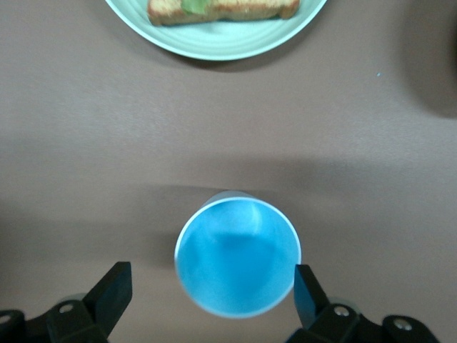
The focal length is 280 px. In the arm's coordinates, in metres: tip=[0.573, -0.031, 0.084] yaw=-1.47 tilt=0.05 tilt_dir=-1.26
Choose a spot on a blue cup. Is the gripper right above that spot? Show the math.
Blue cup: at (238, 250)
Going straight down, the gripper lands at: (214, 236)
Offset right in the image ≈ 0.022 m
Offset up in the image ≈ -0.013 m
Image right, in the arm's axes = (cos(yaw), sin(yaw)) = (cos(-1.47), sin(-1.47)) = (0.101, -0.995)
Image up, in the arm's axes = (-sin(yaw), cos(yaw)) = (0.995, 0.101)
Move = offset right · image right + offset up · image up = 0.022 · (0.101, -0.995) + (-0.013) · (0.995, 0.101) = (-0.011, -0.023) m
Target = tip + move = (0.573, -0.031) + (-0.011, -0.023) = (0.562, -0.054) m
Distance to move = √((-0.011)² + (-0.023)²) = 0.025 m
Lined up (within 0.02 m)? 0.025 ≥ 0.02, so no
